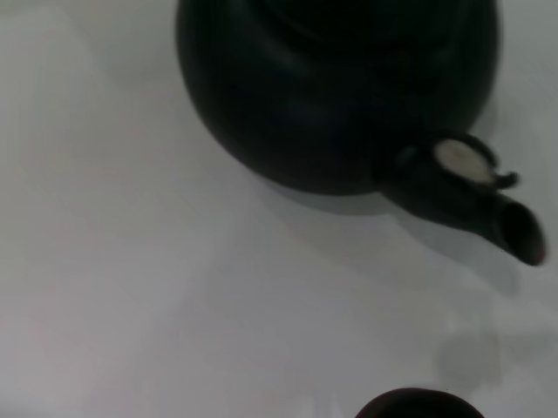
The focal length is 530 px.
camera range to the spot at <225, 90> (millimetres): 180
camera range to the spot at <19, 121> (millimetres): 238
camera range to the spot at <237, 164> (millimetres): 239
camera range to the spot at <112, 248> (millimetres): 224
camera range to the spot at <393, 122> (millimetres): 178
